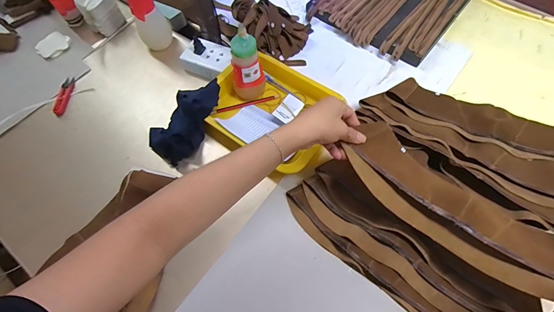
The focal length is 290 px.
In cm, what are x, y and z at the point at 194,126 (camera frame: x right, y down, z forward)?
(-15.2, -5.3, 54.2)

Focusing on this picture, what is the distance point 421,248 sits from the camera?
439 millimetres

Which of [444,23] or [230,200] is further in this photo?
[444,23]

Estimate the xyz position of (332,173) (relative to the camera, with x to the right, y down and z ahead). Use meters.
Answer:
(0.096, 0.030, 0.507)

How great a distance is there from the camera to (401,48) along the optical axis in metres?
0.618

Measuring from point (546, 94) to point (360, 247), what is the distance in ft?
1.633

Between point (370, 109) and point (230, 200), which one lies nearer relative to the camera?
point (230, 200)

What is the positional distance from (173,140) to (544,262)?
21.64 inches

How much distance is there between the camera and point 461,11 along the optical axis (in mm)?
705

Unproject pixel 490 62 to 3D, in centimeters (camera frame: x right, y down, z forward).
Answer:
(44.7, -19.5, 61.7)

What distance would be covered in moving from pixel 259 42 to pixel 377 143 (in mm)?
343

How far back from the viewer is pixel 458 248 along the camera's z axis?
0.391 meters

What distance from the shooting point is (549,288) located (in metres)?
0.346

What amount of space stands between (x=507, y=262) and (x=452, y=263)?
0.077 metres

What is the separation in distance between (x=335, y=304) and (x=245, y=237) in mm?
168

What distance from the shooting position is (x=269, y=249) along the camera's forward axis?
1.548ft

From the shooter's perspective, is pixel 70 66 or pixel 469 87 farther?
pixel 70 66

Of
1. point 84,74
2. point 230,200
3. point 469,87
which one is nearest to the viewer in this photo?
point 230,200

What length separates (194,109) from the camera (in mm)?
539

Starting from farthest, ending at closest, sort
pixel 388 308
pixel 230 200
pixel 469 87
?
1. pixel 469 87
2. pixel 388 308
3. pixel 230 200

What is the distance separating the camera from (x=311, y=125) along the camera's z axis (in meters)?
0.366

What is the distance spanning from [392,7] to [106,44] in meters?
0.677

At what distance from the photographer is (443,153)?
483mm
